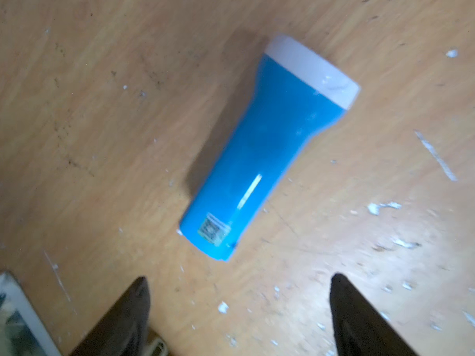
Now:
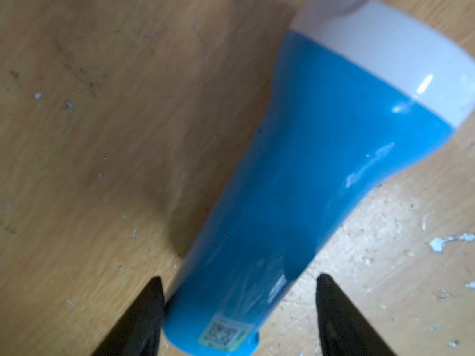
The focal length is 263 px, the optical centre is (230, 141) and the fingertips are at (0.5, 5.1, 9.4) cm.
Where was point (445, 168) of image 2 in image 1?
[378, 154]
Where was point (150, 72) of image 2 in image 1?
[195, 77]
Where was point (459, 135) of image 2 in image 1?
[386, 132]
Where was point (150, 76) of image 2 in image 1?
[194, 79]
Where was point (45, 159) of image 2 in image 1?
[122, 127]
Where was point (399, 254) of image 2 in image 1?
[346, 214]
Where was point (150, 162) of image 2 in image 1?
[187, 134]
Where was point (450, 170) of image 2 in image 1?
[381, 156]
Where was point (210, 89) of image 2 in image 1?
[230, 91]
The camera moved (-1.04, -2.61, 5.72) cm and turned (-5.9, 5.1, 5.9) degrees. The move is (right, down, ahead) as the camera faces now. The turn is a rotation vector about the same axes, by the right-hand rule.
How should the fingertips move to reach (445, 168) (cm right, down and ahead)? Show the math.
Same point in image 1: (378, 154)
Lens distortion: small
Without the rotation = (378, 154) rotated by (5.9, -5.1, -5.9) degrees = (348, 113)
Parallax in x = 348 - 445 = -97 px
Pixels from centre = 348 - 230 = 118 px
Depth = (focal length * move right - pixels from centre * move ahead) / parallax = (263 * (-1.04) - 118 * 5.72) / (-97) = (-273.52 - 674.96) / (-97) = -948.48 / (-97) = 9.8 cm
Right of the camera = (x - centre x) * depth / focal length = (445 - 230) * 9.8 / 263 = 8.0 cm
Down from the camera = (y - centre y) * depth / focal length = (168 - 141) * 9.8 / 263 = 1.0 cm
From the fingertips = (right, down, depth) - fingertips = (8.0, 1.0, 9.8) - (0.5, 5.1, 9.4) = (7.5, -4.1, 0.4) cm
Would closing now pinch that exact spot? no
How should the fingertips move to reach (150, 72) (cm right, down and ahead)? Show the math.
Same point in image 1: (195, 77)
Lens distortion: small, but non-square pixels can throw off triangulation
Estimated depth: about 10.2 cm
Right of the camera: about -3.1 cm
Down from the camera: about -2.5 cm
From the fingertips = (right, down, depth) - fingertips = (-3.1, -2.5, 10.2) - (0.5, 5.1, 9.4) = (-3.6, -7.6, 0.8) cm
Would closing now pinch that exact spot? no
